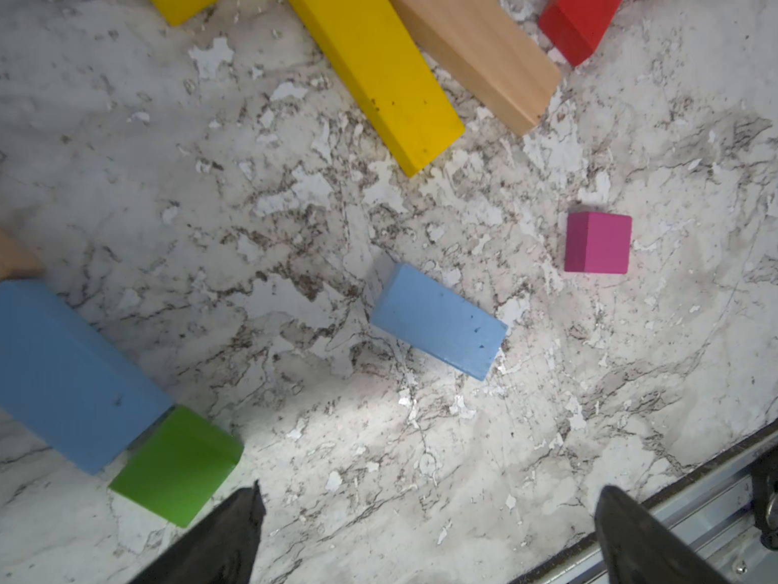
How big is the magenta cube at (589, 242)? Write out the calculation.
Physical span ≈ 3.4 cm
Edges: (566, 241), (630, 244)
Span in pixels = √((630 − 566)² + (244 − 241)²) = 64 px
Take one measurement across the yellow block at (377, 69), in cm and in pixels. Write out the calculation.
Physical span ≈ 3.2 cm
Edges: (348, 89), (414, 45)
Span in pixels = √((414 − 348)² + (89 − 45)²) = 79 px
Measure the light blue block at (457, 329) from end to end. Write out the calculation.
Physical span ≈ 6.2 cm
Edges: (383, 291), (498, 351)
Span in pixels = √((498 − 383)² + (351 − 291)²) = 130 px
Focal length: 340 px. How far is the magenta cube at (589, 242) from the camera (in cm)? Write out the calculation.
Depth = focal length × physical span / span in pixels = 340 × 3.4 / 64 = 18.1 cm
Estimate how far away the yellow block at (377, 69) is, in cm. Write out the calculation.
Depth = focal length × physical span / span in pixels = 340 × 3.2 / 79 = 13.8 cm
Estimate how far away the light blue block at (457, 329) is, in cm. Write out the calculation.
Depth = focal length × physical span / span in pixels = 340 × 6.2 / 130 = 16.2 cm
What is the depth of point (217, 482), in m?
0.13
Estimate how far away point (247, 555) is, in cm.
8.8
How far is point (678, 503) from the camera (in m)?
0.23
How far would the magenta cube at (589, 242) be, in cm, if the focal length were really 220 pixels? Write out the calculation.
Depth = focal length × physical span / span in pixels = 220 × 3.4 / 64 = 11.7 cm
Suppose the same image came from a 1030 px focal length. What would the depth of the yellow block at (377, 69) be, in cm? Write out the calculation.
Depth = focal length × physical span / span in pixels = 1030 × 3.2 / 79 = 41.7 cm
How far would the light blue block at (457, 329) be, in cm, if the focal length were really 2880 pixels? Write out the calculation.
Depth = focal length × physical span / span in pixels = 2880 × 6.2 / 130 = 137.4 cm
